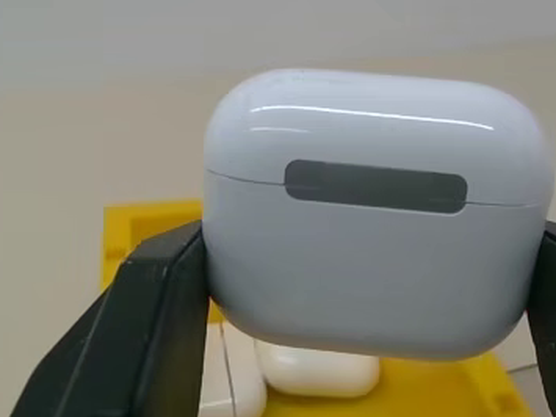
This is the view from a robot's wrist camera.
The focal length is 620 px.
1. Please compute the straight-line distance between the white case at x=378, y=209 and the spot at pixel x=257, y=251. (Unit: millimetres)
Just about 18 mm.
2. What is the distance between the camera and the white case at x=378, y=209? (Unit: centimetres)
8.2 cm, roughly.
